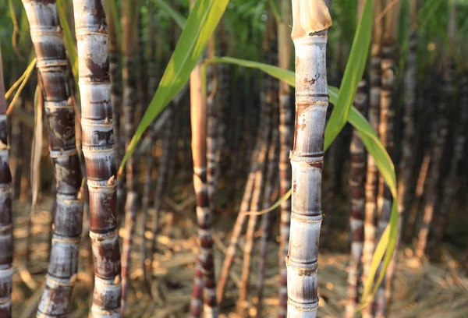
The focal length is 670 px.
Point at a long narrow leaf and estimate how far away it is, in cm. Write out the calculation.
Location: (260, 66)
Opposite edges: (207, 58), (295, 77)
Apparent size = sqrt((295 - 207)**2 + (77 - 58)**2) = 90 px
Physical size ~ 15.5 cm
Depth = focal length * physical size / apparent size = 670 * 15.5 / 90 = 115.4 cm
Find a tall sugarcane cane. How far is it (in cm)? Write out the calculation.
Location: (271, 159)
Opposite edges: (261, 313), (275, 21)
Apparent size = sqrt((275 - 261)**2 + (313 - 21)**2) = 292 px
Physical size ~ 87.6 cm
Depth = focal length * physical size / apparent size = 670 * 87.6 / 292 = 201.0 cm
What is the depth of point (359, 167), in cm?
148.0
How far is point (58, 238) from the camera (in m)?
1.138
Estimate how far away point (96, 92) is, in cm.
102.2
